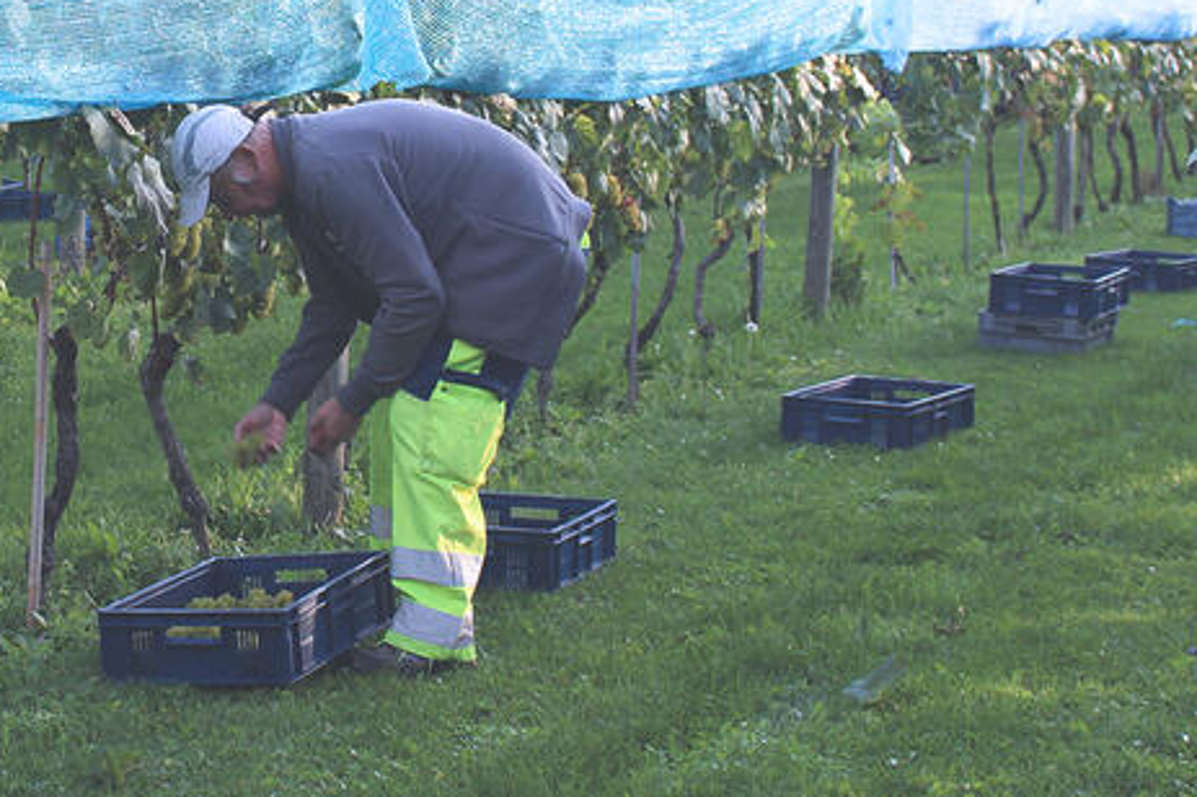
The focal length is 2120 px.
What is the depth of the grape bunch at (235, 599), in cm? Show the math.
Endpoints: (190, 599), (296, 599)
Actual size ~ 28.8 cm
Apparent size = 296 - 190 = 106 px
Distance = focal length * actual size / apparent size = 2120 * 28.8 / 106 = 576.0 cm
